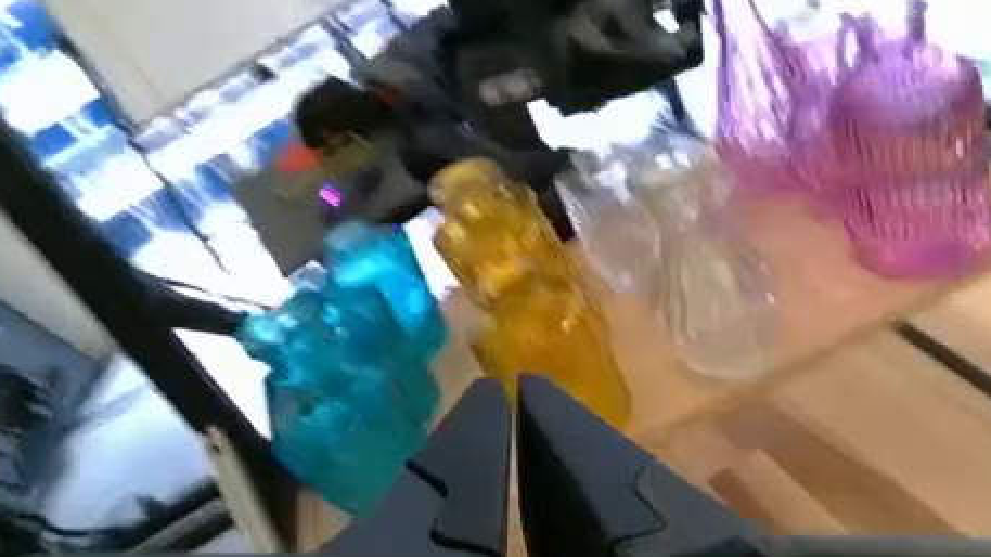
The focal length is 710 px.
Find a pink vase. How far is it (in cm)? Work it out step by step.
Location: (907, 113)
Edges: (897, 42), (928, 274)
Span in pixels = √((928 - 897)² + (274 - 42)²) = 234 px
Real span ≈ 11.4 cm
Depth = focal length × real span / span in pixels = 710 × 11.4 / 234 = 34.6 cm
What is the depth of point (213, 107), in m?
2.989
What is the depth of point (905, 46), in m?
0.313
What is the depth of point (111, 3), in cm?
262.6
